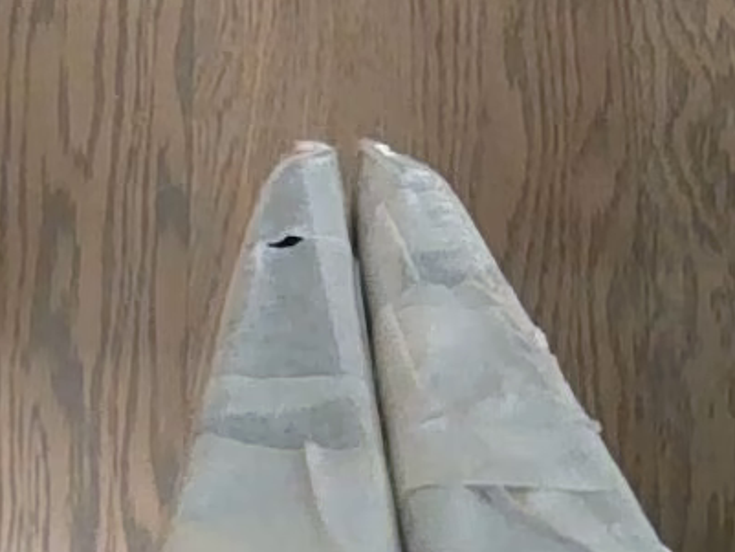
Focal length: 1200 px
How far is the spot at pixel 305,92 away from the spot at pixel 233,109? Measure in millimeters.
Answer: 44 mm.
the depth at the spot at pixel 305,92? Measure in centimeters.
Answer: 70.7 cm.
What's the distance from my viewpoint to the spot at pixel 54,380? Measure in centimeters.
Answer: 65.9 cm.
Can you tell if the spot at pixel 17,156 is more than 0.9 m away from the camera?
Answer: No.
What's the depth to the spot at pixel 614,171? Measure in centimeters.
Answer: 71.4 cm.
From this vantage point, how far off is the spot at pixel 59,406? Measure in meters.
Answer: 0.656 m.
